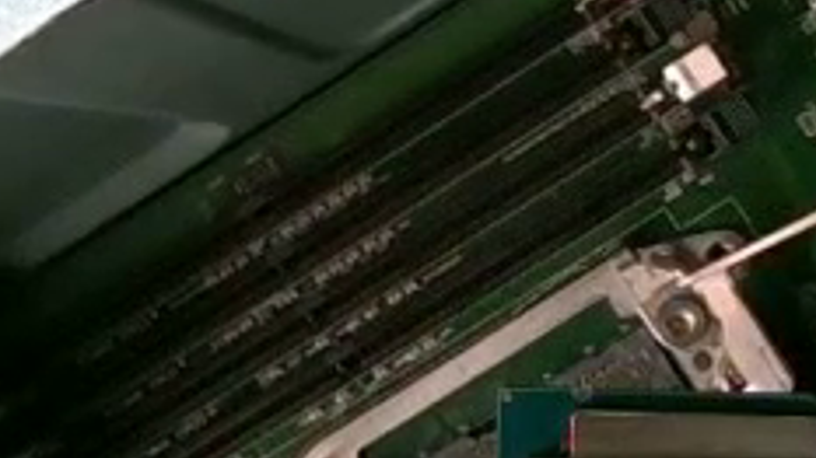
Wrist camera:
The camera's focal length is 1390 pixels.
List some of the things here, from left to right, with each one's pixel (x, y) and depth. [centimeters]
1. black memory slot: [446, 218]; 24.6 cm
2. round silver metal part: [684, 319]; 23.5 cm

